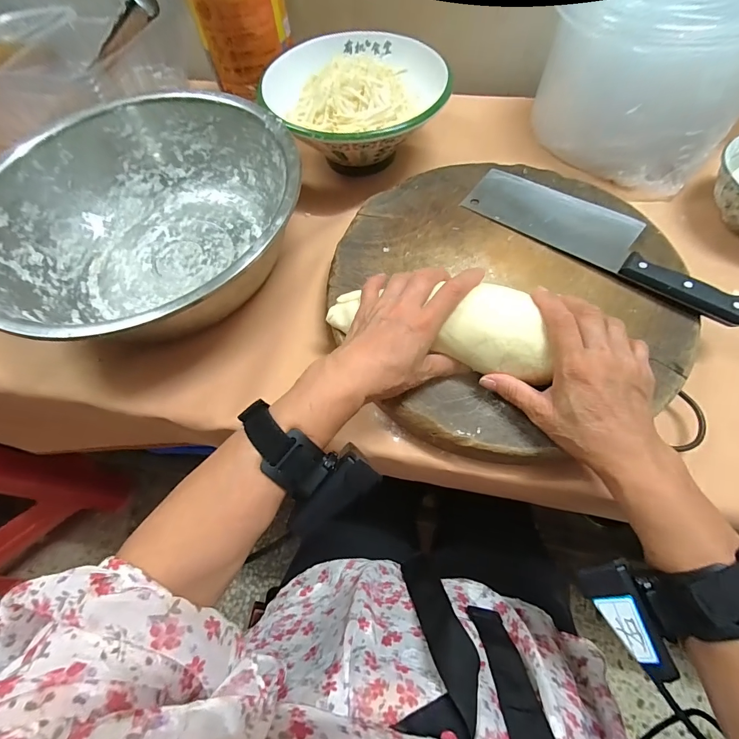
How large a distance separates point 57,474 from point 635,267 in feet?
3.818

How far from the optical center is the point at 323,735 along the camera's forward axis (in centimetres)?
19.1

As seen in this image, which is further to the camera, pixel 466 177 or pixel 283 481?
pixel 466 177

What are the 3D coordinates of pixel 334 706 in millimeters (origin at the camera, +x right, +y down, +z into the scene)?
(-22, 221, 249)

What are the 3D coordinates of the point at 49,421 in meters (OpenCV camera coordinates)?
(-0.628, 0.102, 0.752)

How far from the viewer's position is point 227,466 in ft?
0.834

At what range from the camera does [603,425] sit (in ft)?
0.858

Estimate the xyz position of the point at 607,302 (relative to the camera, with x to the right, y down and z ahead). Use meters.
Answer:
(0.233, -0.066, 0.363)

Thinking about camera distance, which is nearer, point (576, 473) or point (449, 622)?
point (449, 622)

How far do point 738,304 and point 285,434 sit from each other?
0.406m

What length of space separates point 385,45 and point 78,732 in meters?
0.708

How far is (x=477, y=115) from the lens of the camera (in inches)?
22.48

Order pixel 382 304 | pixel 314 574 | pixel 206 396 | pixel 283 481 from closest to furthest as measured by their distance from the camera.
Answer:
pixel 283 481
pixel 382 304
pixel 206 396
pixel 314 574

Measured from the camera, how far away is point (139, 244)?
49.2 cm

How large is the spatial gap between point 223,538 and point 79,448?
75.8 cm

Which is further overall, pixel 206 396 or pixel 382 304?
pixel 206 396

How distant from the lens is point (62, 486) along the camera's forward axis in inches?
35.87

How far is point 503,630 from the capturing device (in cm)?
32.0

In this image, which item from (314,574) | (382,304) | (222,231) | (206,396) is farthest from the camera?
(222,231)

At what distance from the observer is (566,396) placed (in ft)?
0.894

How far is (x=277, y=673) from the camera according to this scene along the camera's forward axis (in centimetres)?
23.0

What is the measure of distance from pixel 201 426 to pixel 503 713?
0.339 meters

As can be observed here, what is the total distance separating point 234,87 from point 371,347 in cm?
51.2
